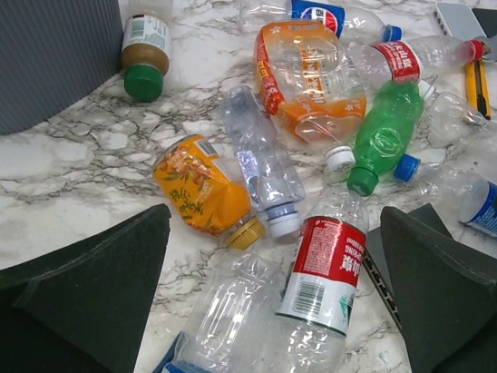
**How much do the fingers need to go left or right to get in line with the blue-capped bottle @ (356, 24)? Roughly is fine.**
98 mm to the right

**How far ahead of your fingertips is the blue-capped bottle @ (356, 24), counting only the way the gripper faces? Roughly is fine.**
383 mm

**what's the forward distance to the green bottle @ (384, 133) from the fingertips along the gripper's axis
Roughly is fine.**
202 mm

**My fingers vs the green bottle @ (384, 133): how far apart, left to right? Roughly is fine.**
112 mm to the right

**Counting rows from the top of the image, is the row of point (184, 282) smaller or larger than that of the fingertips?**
larger

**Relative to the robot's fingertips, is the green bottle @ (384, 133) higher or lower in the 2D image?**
higher

